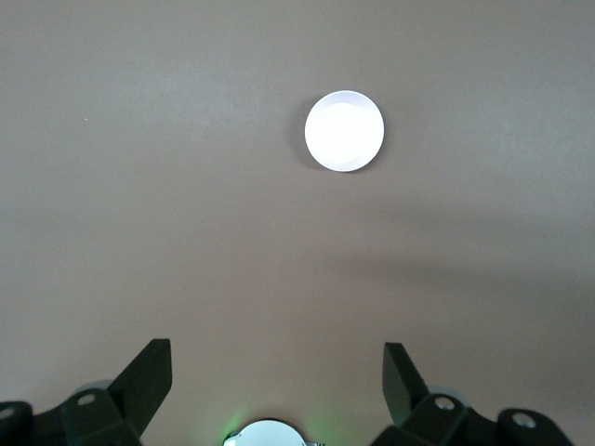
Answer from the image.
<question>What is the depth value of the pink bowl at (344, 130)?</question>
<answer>around 23 inches</answer>
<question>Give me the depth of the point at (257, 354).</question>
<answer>around 27 inches</answer>
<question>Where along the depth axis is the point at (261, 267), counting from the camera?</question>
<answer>around 25 inches</answer>
